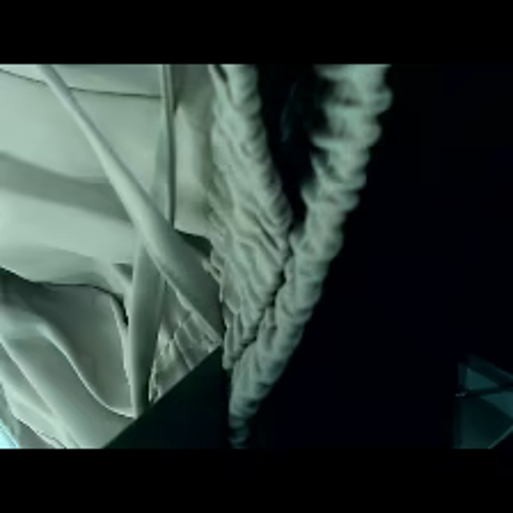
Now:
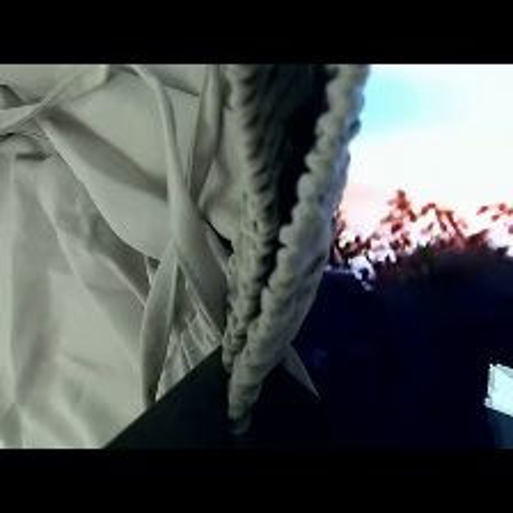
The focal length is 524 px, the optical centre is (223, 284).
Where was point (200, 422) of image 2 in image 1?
on the gripper
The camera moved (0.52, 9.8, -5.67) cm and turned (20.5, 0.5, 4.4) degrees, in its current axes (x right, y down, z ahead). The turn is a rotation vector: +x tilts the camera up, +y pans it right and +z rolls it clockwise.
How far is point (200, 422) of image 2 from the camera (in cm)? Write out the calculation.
In image 1: it moves with the camera, so can't triangulate
Estimated depth ≈ 11.2 cm
